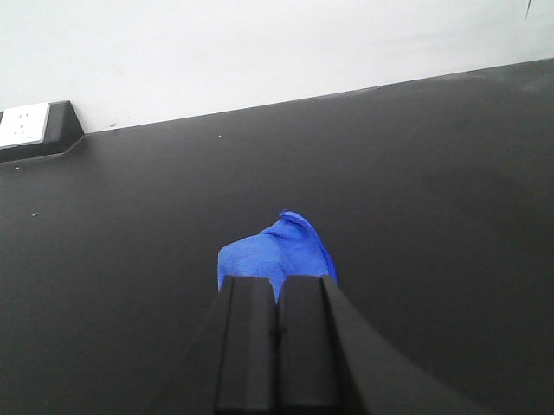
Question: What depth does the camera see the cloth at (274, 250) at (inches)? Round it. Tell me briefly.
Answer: Depth: 14 inches.

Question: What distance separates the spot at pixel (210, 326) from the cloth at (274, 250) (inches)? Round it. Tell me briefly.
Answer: I'd say 11 inches.

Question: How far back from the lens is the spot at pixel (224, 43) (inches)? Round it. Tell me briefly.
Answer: Estimated at 30 inches.

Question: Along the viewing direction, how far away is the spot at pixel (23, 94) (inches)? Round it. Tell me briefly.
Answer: Roughly 31 inches.

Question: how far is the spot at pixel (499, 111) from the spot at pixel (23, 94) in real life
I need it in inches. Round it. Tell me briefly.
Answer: Roughly 31 inches in a straight line.

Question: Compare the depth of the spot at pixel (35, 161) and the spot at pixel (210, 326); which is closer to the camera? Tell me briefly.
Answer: Pretty sure it's the spot at pixel (210, 326).

